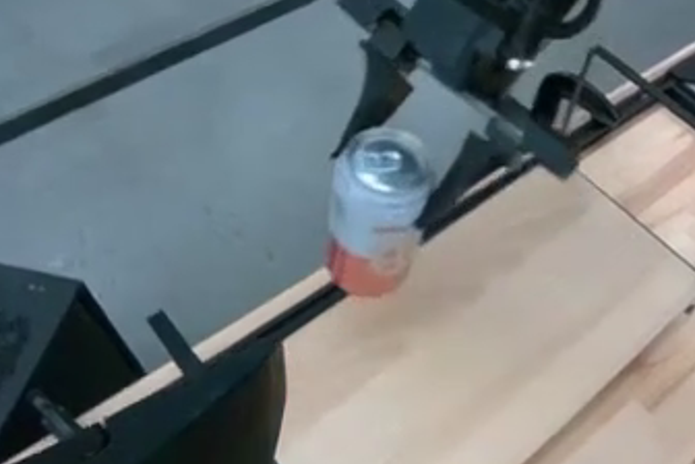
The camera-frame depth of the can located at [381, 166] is 16.7 inches.
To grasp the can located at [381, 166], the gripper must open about 2.4 inches.
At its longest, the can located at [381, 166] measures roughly 4.5 inches.
